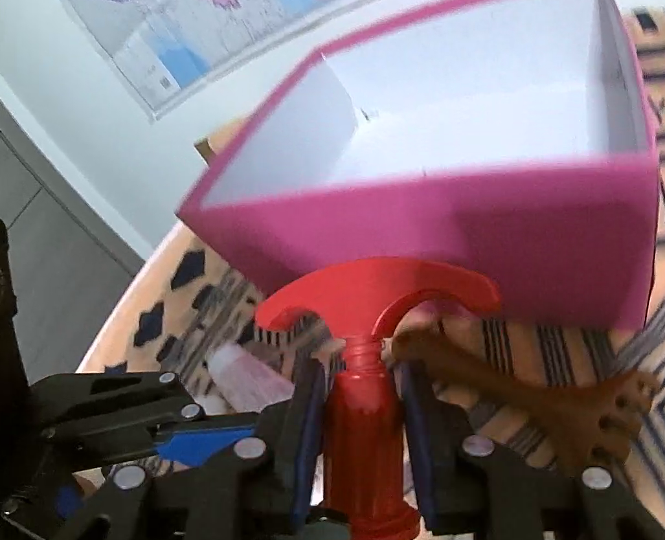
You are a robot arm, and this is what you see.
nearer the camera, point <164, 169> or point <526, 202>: point <526, 202>
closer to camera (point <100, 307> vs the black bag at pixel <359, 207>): black bag not visible
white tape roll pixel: no white tape roll visible
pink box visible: yes
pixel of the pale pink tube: <247, 376>
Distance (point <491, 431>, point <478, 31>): 31cm
